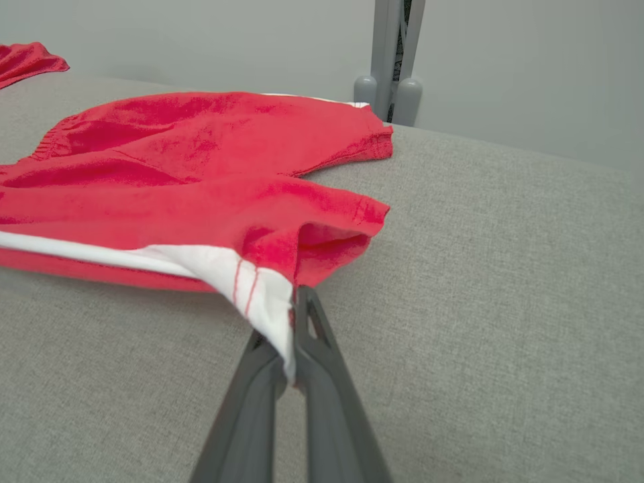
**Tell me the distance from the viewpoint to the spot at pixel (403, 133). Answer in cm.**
32.2 centimeters

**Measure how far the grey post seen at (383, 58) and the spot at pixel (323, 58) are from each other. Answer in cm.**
9.3 centimeters

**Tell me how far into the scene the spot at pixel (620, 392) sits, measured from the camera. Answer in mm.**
197 millimeters

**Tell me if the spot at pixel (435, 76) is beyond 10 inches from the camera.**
yes

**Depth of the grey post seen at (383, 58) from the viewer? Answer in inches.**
20.0 inches

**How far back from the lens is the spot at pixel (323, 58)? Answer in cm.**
53.1 centimeters

